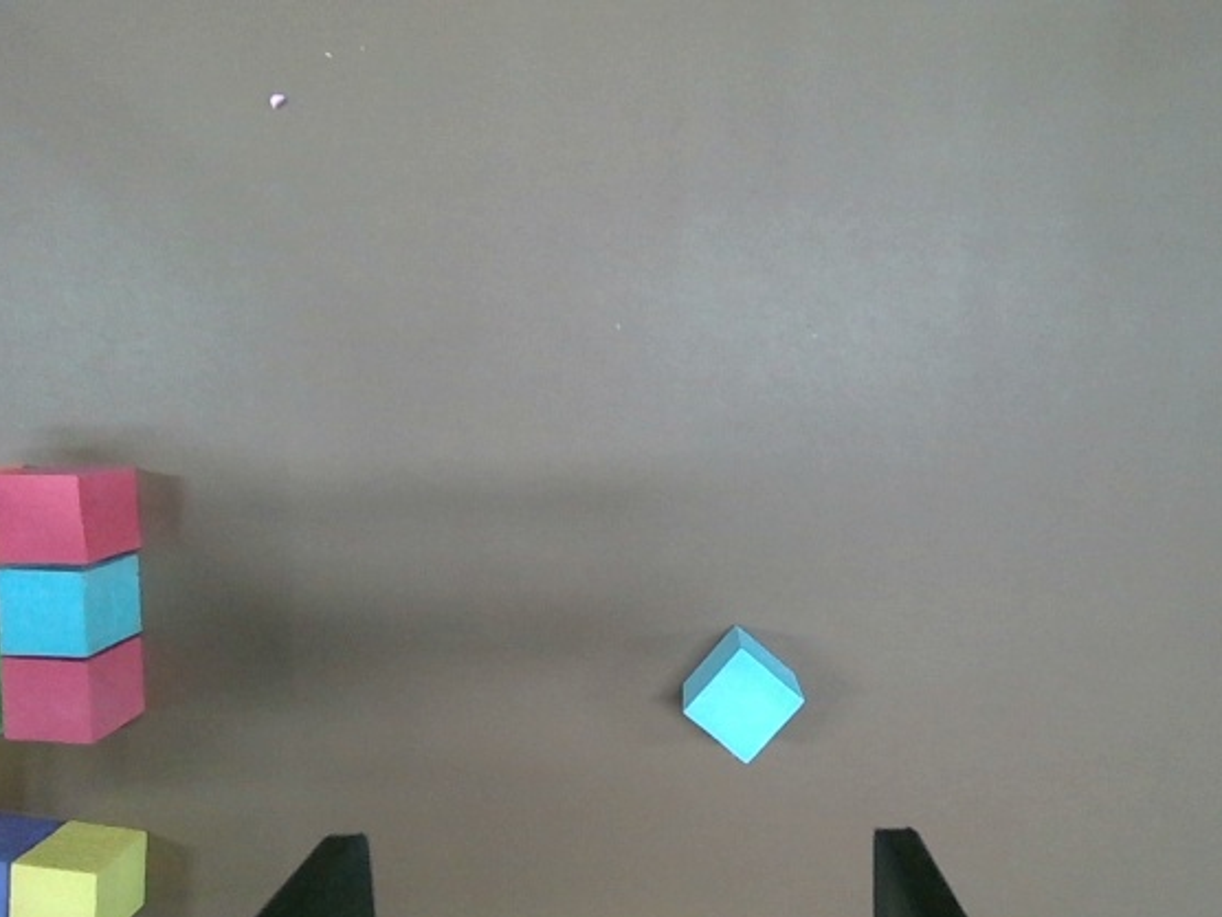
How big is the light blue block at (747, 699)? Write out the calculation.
True span: about 6.8 cm
Edges: (704, 662), (779, 727)
Span in pixels = sqrt((779 - 704)^2 + (727 - 662)^2) = 99 px
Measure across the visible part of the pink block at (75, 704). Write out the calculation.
True span: about 5.8 cm
Edges: (68, 660), (81, 742)
Span in pixels = sqrt((81 - 68)^2 + (742 - 660)^2) = 83 px
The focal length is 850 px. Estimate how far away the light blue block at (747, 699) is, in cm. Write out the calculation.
Depth = focal length * true span / span in pixels = 850 * 6.8 / 99 = 58.4 cm
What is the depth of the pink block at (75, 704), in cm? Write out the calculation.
Depth = focal length * true span / span in pixels = 850 * 5.8 / 83 = 59.4 cm
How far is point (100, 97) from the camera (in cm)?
56.9
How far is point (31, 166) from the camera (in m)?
0.576
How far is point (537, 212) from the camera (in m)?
0.580
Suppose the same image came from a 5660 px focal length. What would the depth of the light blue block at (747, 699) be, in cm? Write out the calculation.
Depth = focal length * true span / span in pixels = 5660 * 6.8 / 99 = 388.8 cm
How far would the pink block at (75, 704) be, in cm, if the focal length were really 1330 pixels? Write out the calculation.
Depth = focal length * true span / span in pixels = 1330 * 5.8 / 83 = 92.9 cm
